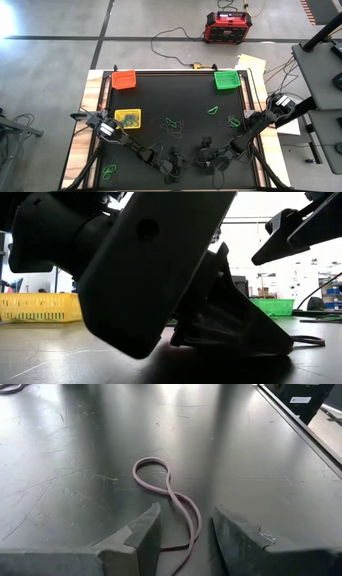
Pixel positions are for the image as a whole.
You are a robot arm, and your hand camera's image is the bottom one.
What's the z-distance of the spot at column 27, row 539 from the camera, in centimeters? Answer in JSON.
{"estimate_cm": 9.3}
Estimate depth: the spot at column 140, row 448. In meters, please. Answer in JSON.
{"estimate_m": 0.150}
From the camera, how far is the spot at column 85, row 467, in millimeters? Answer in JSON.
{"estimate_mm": 131}
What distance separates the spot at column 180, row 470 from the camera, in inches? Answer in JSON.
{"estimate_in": 5.3}
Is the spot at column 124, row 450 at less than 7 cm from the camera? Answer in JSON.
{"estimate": false}
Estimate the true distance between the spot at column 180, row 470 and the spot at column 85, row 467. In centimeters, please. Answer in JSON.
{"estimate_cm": 7.3}
